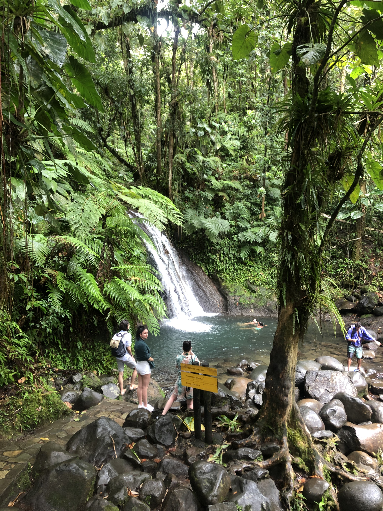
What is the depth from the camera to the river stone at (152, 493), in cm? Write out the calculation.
Edges: (153, 479), (153, 508)
True size across the line of sight ≈ 25.7 cm
Size in the image = 508 − 479 = 29 px
Focal length ≈ 310 px
Distance = focal length × true size ÷ size in the image = 310 × 25.7 ÷ 29 = 274.7 cm
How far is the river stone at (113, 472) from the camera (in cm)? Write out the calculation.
Edges: (96, 485), (133, 466)
True size across the line of sight ≈ 39.7 cm
Size in the image = √((133 − 96)² + (485 − 466)²) = 42 px
Distance = focal length × true size ÷ size in the image = 310 × 39.7 ÷ 42 = 293.0 cm
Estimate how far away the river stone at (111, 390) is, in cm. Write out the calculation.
Edges: (101, 389), (119, 389)
True size across the line of sight ≈ 31.1 cm
Size in the image = 119 − 101 = 18 px
Distance = focal length × true size ÷ size in the image = 310 × 31.1 ÷ 18 = 535.6 cm
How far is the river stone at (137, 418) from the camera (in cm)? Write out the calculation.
Edges: (124, 420), (152, 420)
True size across the line of sight ≈ 33.6 cm
Size in the image = 152 − 124 = 28 px
Distance = focal length × true size ÷ size in the image = 310 × 33.6 ÷ 28 = 372.0 cm
